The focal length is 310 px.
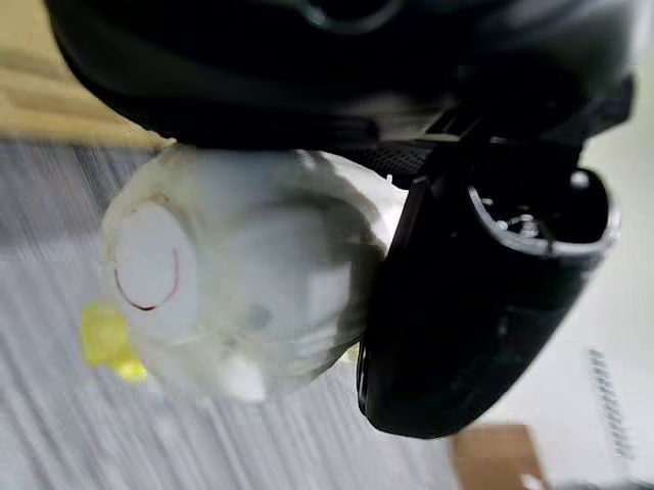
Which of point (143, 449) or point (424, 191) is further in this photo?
point (143, 449)

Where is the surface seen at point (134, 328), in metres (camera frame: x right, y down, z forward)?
(-0.048, 0.016, 0.071)

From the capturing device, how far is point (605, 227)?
0.052 m

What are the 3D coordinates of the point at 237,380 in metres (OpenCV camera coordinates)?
(-0.024, 0.027, 0.070)

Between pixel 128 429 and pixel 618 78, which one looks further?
pixel 128 429

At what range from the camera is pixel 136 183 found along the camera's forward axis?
0.072m

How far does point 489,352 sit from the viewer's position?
0.061 m

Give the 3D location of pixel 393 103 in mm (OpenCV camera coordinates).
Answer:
(8, -24, 48)

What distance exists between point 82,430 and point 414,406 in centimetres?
78.2

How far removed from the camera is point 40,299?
1.946ft

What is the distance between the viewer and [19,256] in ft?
1.912

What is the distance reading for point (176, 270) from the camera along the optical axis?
0.063m

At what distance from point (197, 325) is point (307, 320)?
23 mm

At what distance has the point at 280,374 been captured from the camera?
72 millimetres

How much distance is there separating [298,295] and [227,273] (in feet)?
0.049

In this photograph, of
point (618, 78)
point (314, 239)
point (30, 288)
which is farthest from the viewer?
point (30, 288)

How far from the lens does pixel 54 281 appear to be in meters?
0.621

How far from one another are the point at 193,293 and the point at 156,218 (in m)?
0.017

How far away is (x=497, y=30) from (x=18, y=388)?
0.799 meters

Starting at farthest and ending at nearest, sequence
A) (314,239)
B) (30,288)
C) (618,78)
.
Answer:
(30,288), (314,239), (618,78)

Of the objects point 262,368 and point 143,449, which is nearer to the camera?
point 262,368

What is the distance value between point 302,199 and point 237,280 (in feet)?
0.073

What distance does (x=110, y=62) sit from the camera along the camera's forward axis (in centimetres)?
4.2
